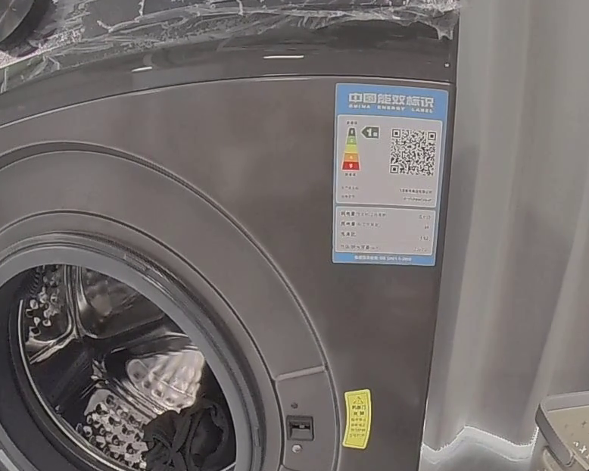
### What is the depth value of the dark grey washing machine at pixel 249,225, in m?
The depth is 0.265m.

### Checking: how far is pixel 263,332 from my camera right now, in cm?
Maybe 28.3cm.

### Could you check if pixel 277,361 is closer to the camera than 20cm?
no

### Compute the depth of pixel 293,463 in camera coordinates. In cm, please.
Maybe 29.5cm.

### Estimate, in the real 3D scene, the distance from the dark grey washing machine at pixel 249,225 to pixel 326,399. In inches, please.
~5.5in

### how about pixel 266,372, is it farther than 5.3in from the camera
yes

